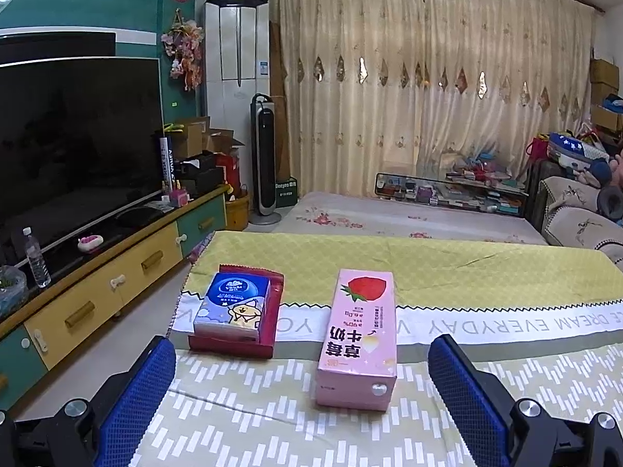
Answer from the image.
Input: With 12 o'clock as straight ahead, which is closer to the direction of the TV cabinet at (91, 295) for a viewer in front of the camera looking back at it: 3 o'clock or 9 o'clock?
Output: 3 o'clock
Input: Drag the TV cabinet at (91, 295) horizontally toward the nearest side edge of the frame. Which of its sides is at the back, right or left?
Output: right
